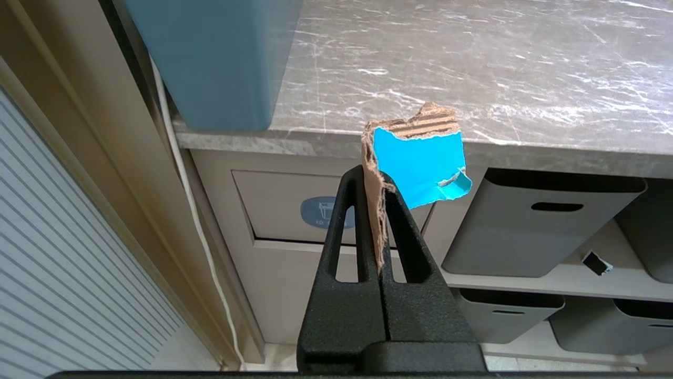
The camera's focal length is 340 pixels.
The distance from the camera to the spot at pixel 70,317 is 39 centimetres.
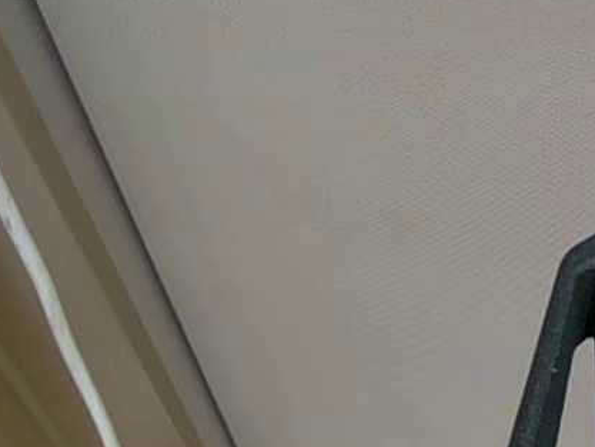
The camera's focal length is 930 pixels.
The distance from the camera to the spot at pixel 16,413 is 55 centimetres.
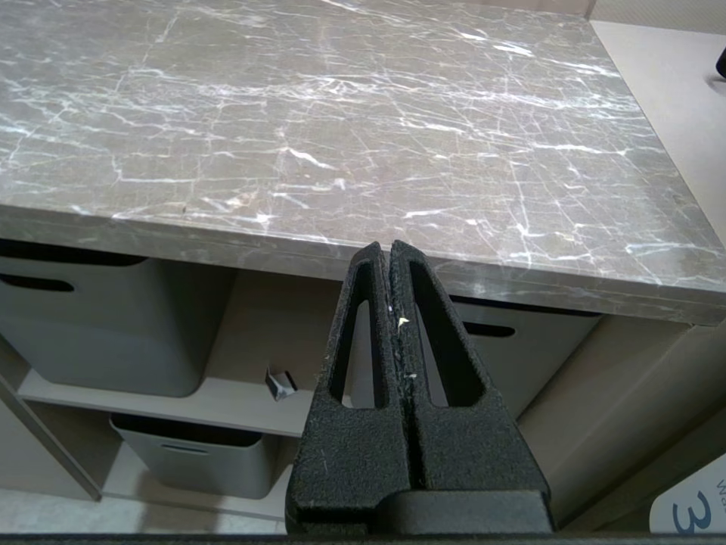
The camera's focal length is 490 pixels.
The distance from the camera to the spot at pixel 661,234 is 37 centimetres.
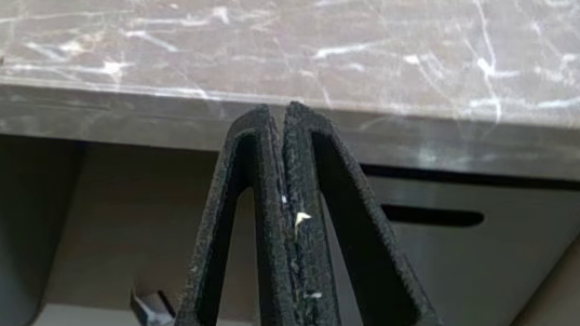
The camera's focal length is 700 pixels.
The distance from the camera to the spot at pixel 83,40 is 35 centimetres.
